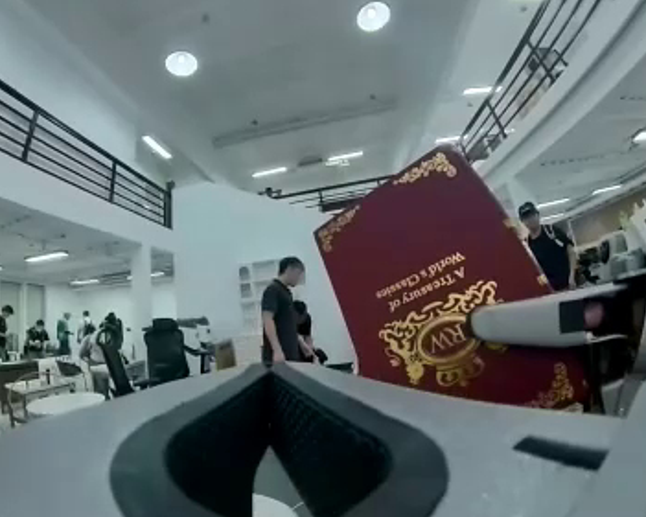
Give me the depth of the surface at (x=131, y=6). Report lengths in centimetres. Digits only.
257.1
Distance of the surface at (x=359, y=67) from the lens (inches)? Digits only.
205.6
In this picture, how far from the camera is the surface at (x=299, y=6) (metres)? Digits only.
3.557
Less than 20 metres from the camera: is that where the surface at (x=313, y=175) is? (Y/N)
Y
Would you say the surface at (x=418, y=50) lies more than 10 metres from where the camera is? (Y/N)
N
